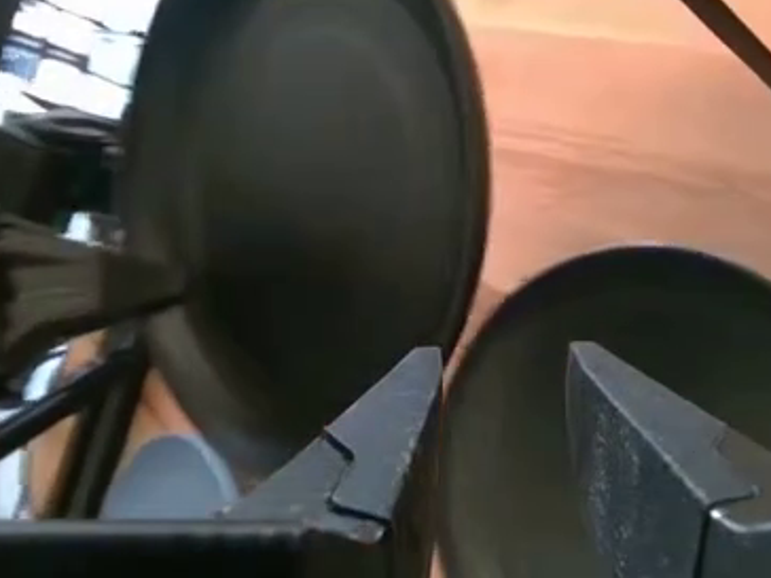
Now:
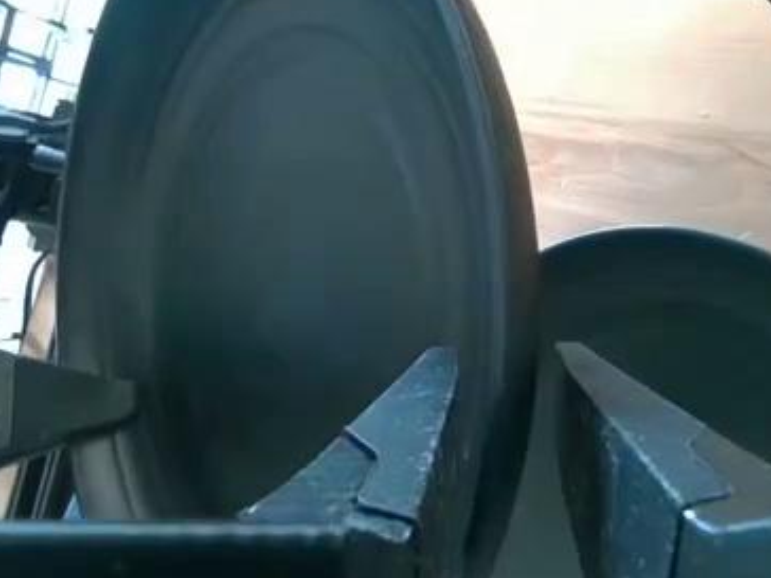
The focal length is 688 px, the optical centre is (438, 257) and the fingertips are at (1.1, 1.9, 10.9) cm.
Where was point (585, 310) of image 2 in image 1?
[594, 311]
